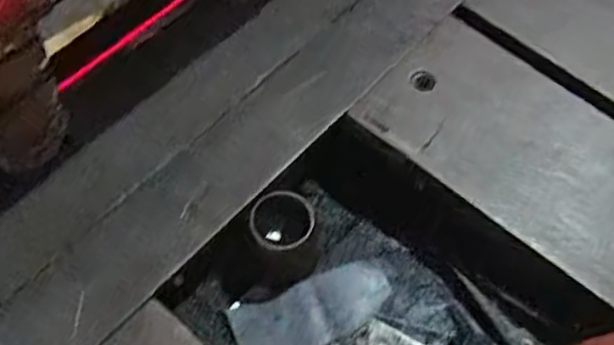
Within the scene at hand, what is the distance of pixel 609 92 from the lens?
2.017ft

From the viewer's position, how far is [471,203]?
0.550m

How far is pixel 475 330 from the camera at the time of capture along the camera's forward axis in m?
0.566

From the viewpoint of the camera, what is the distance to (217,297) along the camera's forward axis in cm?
58.1

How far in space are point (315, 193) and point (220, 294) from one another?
5.30 inches

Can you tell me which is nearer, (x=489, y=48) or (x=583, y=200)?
(x=583, y=200)

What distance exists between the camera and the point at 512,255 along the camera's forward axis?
0.542 metres

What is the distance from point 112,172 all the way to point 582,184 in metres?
0.404

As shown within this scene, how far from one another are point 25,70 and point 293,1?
25.3cm

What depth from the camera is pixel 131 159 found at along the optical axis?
1.758 ft

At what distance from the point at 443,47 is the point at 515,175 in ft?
0.487

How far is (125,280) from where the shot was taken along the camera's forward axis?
20.33 inches

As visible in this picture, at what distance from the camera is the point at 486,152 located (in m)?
0.571

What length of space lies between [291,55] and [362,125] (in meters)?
0.094

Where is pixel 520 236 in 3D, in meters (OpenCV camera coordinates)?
(0.182, 0.055, 0.533)

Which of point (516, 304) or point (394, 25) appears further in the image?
point (394, 25)

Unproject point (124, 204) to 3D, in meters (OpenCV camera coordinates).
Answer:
(-0.149, 0.027, 0.529)

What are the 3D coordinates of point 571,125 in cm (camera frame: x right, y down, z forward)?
(24.5, -4.3, 58.2)

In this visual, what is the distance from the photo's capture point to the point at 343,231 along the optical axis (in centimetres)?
61.3

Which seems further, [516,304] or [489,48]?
[489,48]

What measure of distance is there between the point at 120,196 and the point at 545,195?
363 millimetres
